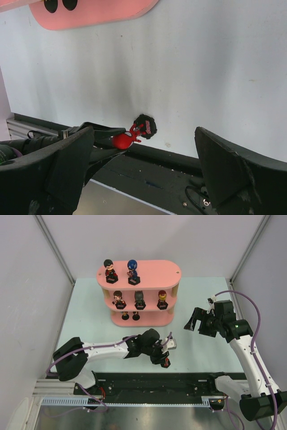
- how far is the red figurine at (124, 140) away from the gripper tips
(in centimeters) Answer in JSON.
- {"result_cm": 19.0}
